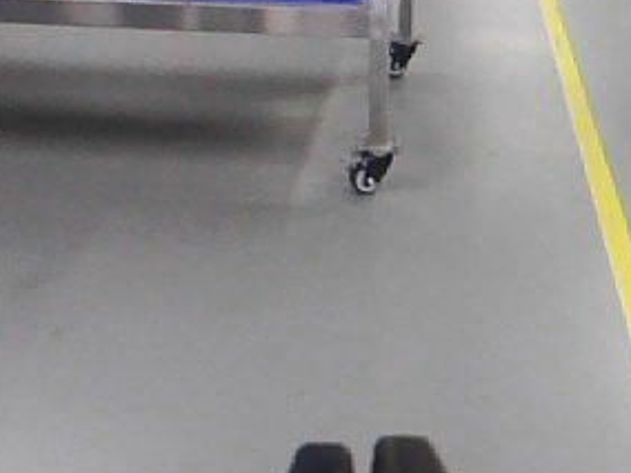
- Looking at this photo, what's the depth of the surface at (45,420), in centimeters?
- 164.0 centimeters
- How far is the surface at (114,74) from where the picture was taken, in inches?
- 116.3 inches
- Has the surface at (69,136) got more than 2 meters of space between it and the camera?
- yes
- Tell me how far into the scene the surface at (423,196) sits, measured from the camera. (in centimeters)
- 228.8 centimeters
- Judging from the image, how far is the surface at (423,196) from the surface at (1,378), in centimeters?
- 95.2 centimeters
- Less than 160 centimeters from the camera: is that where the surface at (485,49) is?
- no
